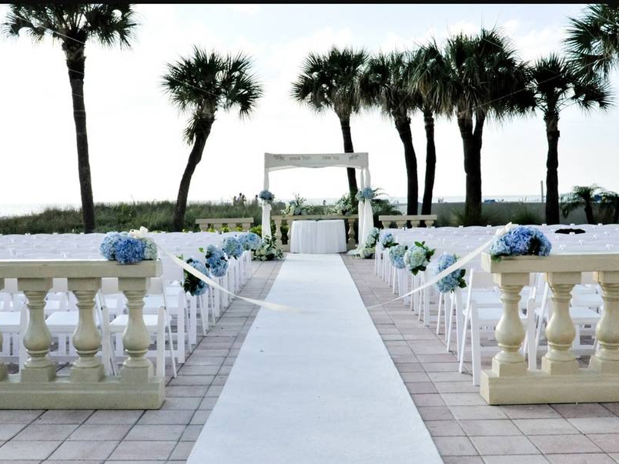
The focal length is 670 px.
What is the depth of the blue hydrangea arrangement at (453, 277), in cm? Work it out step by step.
Edges: (447, 252), (447, 293)
True size ≈ 34.5 cm
Size in the image = 293 − 252 = 41 px
Distance from the camera = focal length × true size / size in the image = 670 × 34.5 / 41 = 563.8 cm
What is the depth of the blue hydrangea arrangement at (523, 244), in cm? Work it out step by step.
Edges: (488, 251), (552, 246)
True size ≈ 39.4 cm
Size in the image = √((552 − 488)² + (251 − 246)²) = 64 px
Distance from the camera = focal length × true size / size in the image = 670 × 39.4 / 64 = 412.5 cm
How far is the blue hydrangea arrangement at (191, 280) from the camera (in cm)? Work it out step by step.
Edges: (195, 258), (195, 296)
True size ≈ 34.3 cm
Size in the image = 296 − 258 = 38 px
Distance from the camera = focal length × true size / size in the image = 670 × 34.3 / 38 = 604.8 cm
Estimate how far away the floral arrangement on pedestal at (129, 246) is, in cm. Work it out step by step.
Edges: (100, 252), (155, 243)
True size ≈ 34.7 cm
Size in the image = √((155 − 100)² + (252 − 243)²) = 56 px
Distance from the camera = focal length × true size / size in the image = 670 × 34.7 / 56 = 415.2 cm
